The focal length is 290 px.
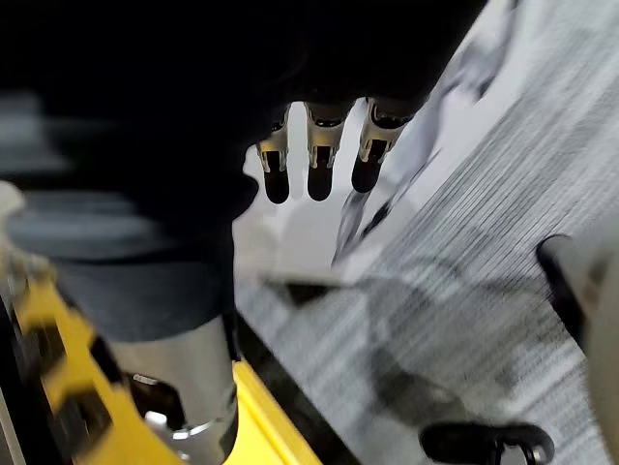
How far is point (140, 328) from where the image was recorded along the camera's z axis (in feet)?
0.208

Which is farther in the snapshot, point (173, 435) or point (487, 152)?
point (487, 152)

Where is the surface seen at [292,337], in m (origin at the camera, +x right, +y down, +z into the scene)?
(-0.013, 0.204, 0.634)

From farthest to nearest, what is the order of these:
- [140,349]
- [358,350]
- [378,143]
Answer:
1. [358,350]
2. [378,143]
3. [140,349]

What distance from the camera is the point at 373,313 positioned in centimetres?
56.2

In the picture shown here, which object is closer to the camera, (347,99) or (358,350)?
(347,99)

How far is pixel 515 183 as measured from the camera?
0.483 meters

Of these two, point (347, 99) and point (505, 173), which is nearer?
point (347, 99)

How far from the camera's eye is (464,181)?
0.518m

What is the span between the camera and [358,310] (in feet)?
1.890

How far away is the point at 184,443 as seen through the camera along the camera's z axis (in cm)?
7.9

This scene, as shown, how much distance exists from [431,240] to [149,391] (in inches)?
21.26

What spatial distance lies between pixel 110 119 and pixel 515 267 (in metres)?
0.574

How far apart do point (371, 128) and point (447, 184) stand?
1.588 ft

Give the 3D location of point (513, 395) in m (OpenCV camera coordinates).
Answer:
(0.339, 0.238, 0.452)

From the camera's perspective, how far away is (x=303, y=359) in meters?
0.620

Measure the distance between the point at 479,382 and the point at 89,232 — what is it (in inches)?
22.93

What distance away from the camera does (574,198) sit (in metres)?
0.443

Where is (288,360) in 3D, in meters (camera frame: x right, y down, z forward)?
(-0.021, 0.254, 0.634)

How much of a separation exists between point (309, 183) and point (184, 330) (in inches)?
4.49

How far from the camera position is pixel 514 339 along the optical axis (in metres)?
0.459

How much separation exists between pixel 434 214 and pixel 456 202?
1.62 inches

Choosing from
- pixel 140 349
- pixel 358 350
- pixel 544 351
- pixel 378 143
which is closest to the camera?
pixel 140 349
